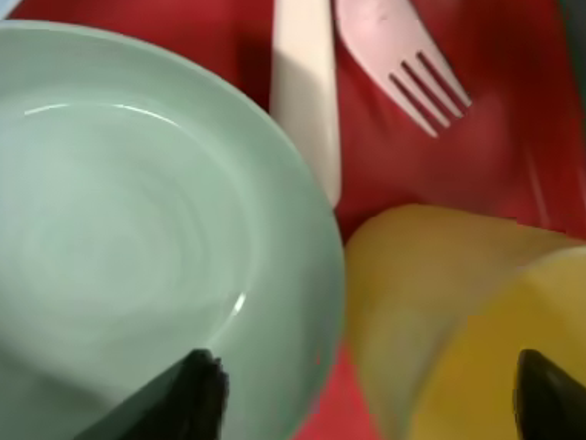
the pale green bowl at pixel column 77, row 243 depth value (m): 0.15
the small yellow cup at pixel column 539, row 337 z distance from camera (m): 0.13
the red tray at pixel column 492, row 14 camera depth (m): 0.16
